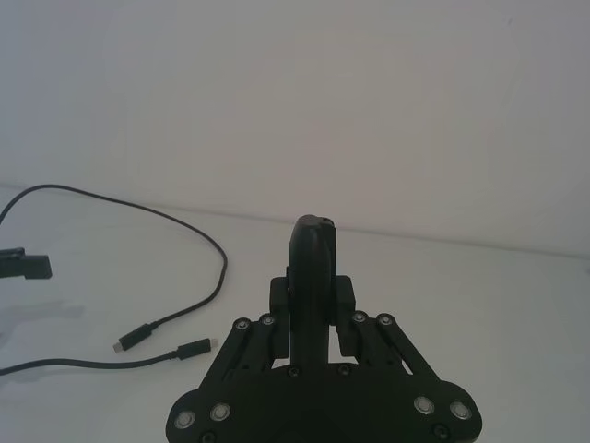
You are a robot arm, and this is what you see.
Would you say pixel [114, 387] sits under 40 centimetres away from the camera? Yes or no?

Yes

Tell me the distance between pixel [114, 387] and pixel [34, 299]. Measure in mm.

154 millimetres

